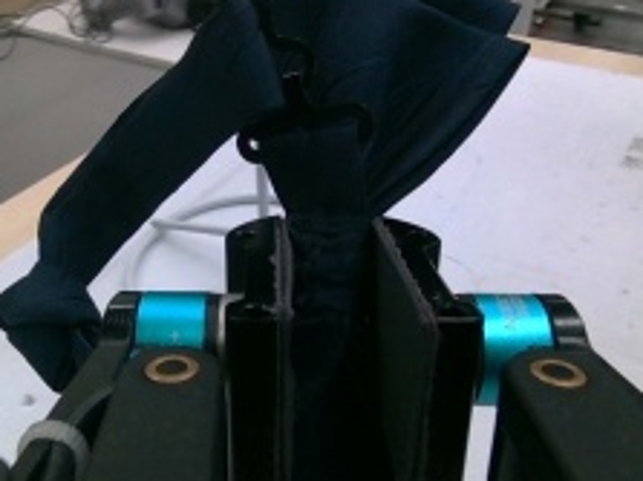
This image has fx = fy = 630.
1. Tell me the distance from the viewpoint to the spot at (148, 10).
2.287 m.
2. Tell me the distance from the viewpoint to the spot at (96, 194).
0.113 m.
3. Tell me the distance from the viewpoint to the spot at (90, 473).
0.053 m.
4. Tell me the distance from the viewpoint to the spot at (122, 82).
2.086 m.
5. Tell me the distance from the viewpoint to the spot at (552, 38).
2.449 m.
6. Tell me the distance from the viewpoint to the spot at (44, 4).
2.614 m.
